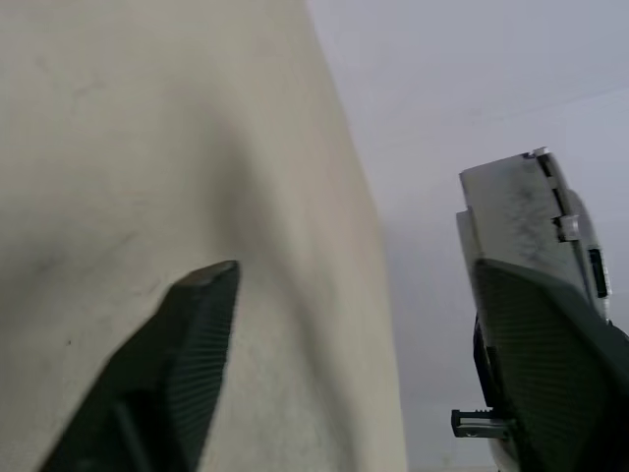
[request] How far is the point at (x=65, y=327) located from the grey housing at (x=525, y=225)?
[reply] 141 mm.
